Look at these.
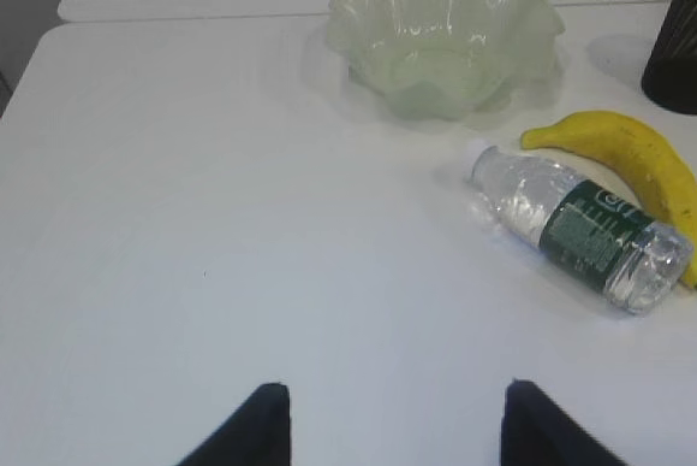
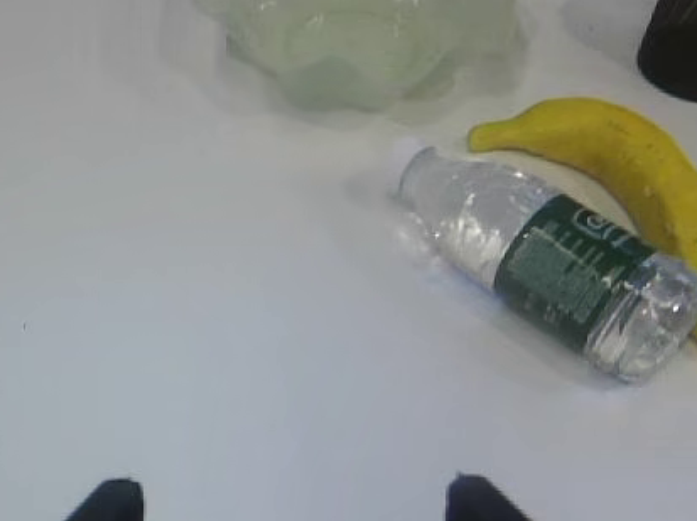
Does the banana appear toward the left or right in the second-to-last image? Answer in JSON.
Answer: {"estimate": "right"}
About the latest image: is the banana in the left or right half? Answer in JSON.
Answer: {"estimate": "right"}
